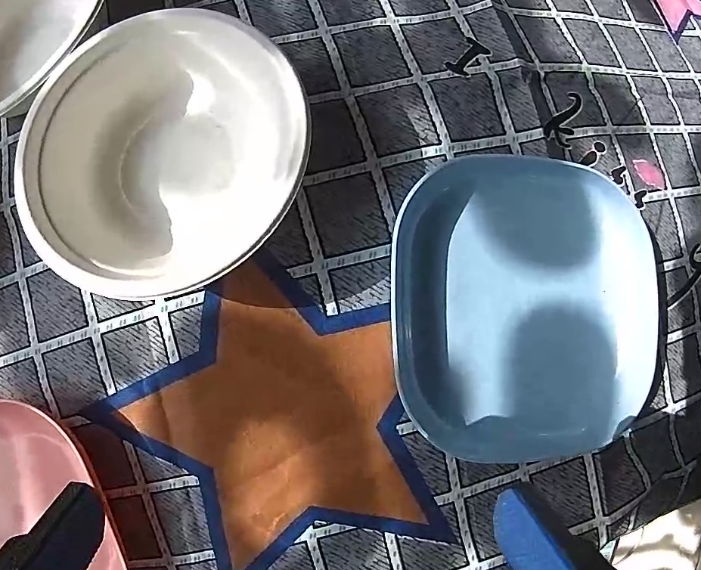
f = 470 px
The point at (x=254, y=327) sits 21cm from the camera.
The distance from the camera to the point at (x=566, y=26) is 24cm.
Between the point at (x=579, y=106) and the point at (x=204, y=68), the one closer to the camera is the point at (x=204, y=68).
From where the picture was taken, the point at (x=274, y=237) is about 21cm away.
In this image, the depth of the point at (x=263, y=261) is roughly 21cm.
